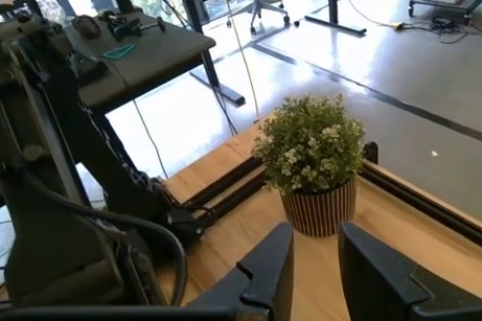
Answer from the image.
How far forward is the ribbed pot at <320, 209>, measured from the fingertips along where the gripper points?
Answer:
About 39.0 centimeters
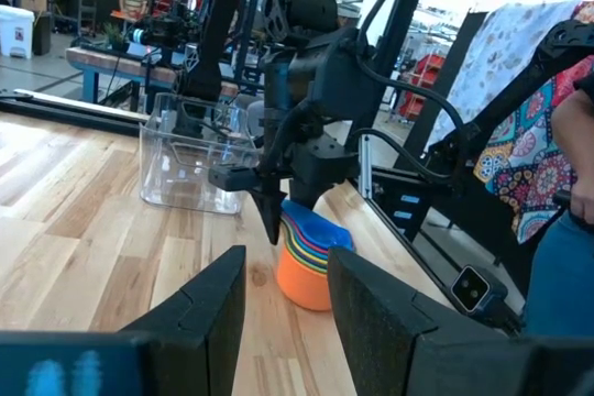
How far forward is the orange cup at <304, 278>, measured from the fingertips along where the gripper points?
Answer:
About 22.0 centimeters
